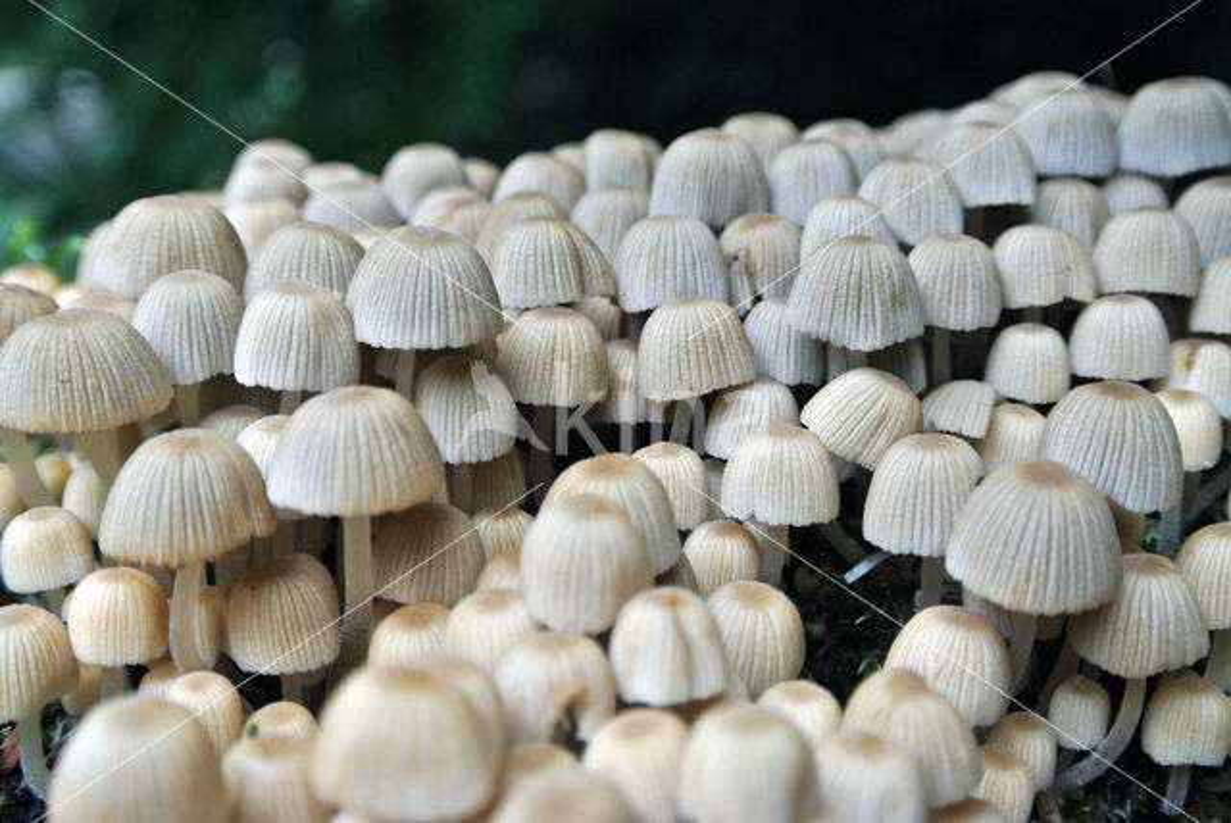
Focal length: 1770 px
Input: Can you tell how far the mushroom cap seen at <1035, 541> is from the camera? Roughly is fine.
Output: Maybe 0.13m.
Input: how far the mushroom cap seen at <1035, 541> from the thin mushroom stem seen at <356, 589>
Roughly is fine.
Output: Around 0.05m, point to point.
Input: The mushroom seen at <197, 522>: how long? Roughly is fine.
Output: Somewhere around 0.02m.
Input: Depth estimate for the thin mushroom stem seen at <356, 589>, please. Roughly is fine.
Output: The depth is 0.14m.
